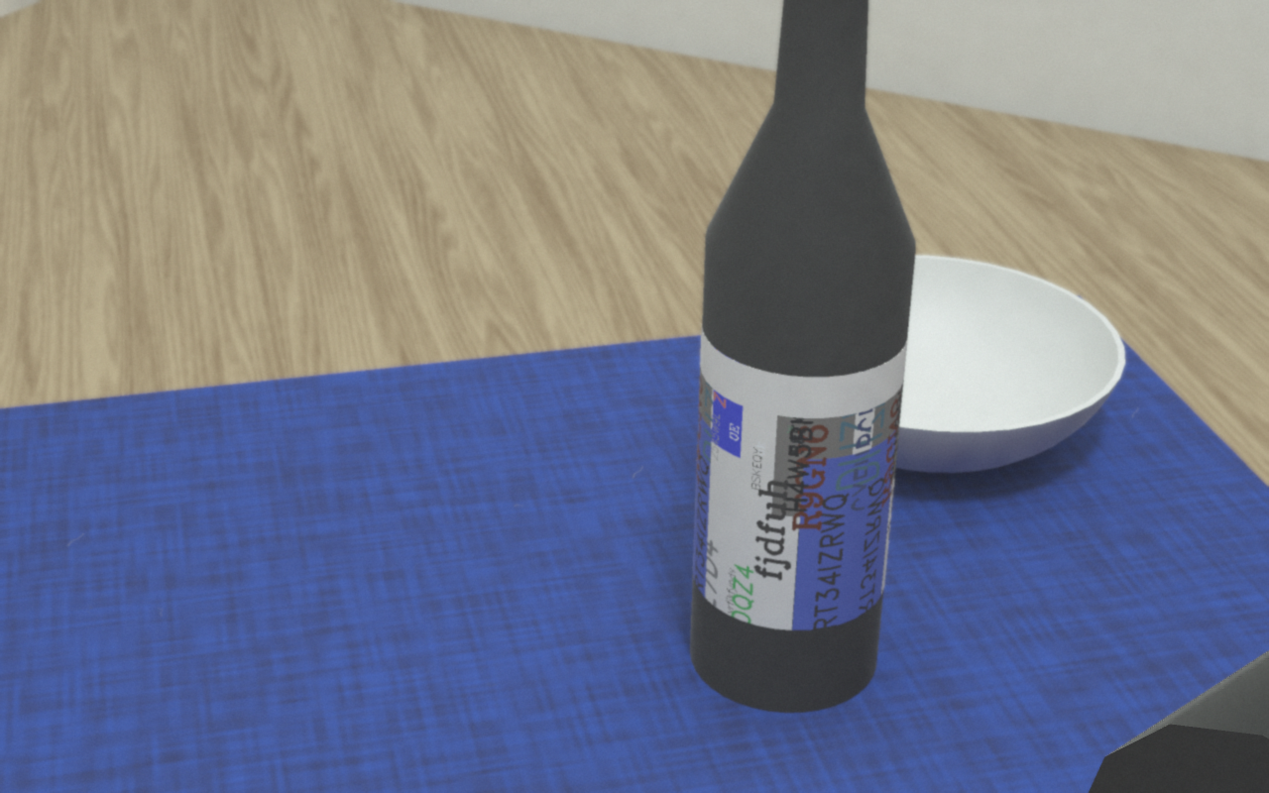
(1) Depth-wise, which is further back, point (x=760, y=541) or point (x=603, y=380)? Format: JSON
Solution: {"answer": "point (x=603, y=380)"}
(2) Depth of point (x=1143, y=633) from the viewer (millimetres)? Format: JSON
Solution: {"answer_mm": 815}
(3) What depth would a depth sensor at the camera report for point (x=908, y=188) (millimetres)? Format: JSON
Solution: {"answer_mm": 2924}
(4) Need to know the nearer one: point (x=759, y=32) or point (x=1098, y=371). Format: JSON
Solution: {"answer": "point (x=1098, y=371)"}
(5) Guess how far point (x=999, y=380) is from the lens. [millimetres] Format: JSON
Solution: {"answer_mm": 986}
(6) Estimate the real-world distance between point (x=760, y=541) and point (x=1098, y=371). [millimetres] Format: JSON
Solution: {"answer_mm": 282}
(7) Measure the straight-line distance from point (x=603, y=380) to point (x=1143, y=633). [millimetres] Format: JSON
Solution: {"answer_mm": 310}
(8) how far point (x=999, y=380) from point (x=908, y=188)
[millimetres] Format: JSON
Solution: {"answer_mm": 1975}
